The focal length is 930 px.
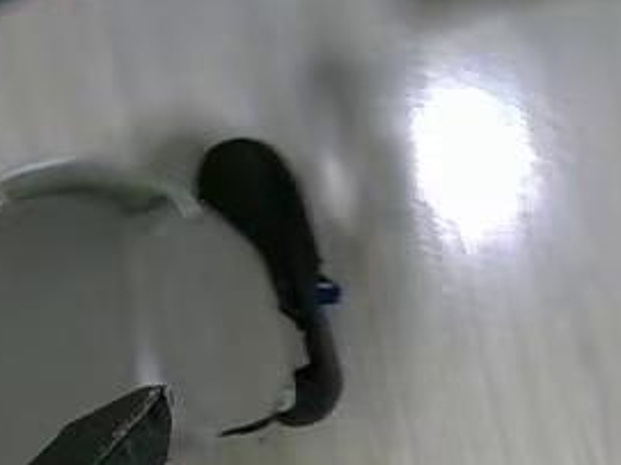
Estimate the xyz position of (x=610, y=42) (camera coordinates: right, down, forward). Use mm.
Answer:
(199, -126, 614)

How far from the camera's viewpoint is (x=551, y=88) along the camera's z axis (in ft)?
2.03

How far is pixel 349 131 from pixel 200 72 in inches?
4.11

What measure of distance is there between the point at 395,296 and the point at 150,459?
1.775 feet

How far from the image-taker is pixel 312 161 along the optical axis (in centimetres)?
62.8

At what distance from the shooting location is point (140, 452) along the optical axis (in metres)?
0.10

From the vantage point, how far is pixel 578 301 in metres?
0.64

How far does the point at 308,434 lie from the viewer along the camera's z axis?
65.4 centimetres

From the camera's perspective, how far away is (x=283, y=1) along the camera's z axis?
0.62m

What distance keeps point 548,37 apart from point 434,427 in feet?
0.91

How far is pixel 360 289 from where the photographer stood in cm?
63.9

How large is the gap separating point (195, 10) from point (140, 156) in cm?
10.1

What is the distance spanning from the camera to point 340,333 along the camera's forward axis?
0.65 meters

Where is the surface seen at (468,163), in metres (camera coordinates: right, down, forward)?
(0.107, -0.046, 0.627)

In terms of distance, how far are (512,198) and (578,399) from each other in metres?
0.15

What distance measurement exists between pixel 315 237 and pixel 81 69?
0.19 m

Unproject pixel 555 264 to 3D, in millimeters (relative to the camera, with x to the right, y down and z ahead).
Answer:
(170, 22, 633)

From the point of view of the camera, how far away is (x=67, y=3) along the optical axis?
617mm
